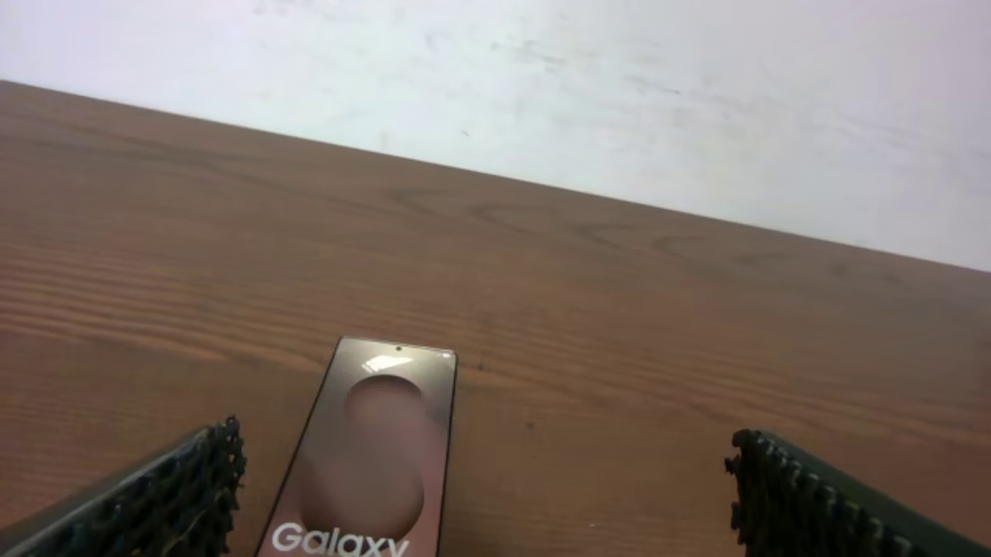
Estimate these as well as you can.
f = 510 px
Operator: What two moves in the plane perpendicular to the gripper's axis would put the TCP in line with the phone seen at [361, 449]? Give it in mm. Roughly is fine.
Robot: Left 72 mm / down 125 mm.
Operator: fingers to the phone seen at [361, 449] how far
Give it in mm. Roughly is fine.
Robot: Approximately 192 mm.
